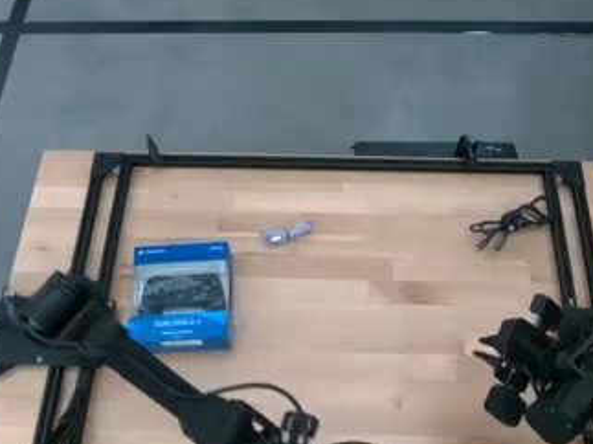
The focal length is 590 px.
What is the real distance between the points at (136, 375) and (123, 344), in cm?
3.8
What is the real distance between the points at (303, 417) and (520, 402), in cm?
30.7
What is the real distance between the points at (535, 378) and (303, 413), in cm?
33.1
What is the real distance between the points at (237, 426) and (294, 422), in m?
0.179
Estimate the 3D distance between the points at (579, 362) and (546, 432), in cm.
9.1
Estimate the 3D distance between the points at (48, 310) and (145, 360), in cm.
12.5
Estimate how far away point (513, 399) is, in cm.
77.2
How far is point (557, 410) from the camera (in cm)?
66.0
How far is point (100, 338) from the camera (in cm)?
64.6
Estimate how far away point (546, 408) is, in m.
0.672
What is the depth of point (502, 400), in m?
0.765
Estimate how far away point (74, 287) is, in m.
0.694
